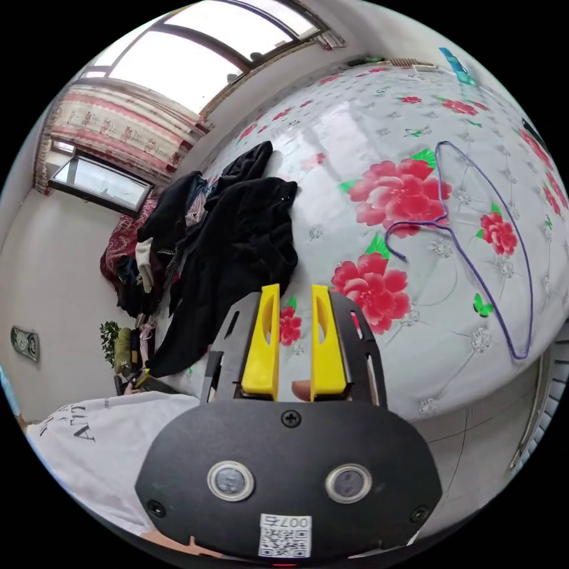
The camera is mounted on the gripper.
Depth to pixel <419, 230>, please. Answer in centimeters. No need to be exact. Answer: 20
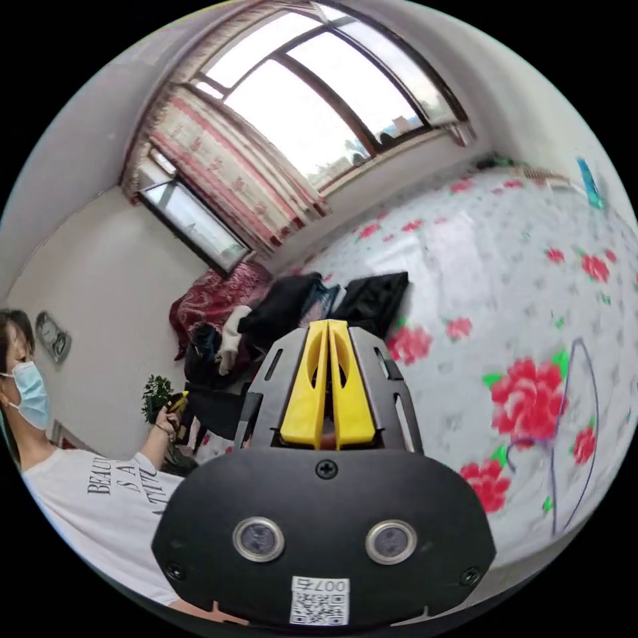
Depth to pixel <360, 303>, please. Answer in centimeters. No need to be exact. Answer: 64
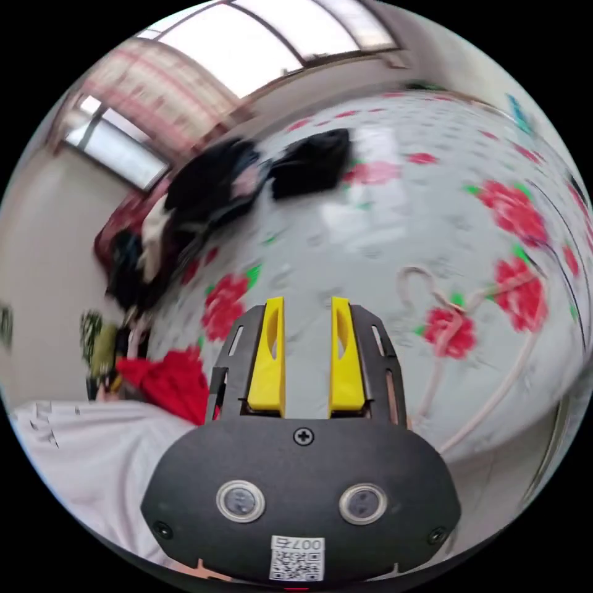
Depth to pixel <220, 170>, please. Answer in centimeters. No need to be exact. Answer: 37
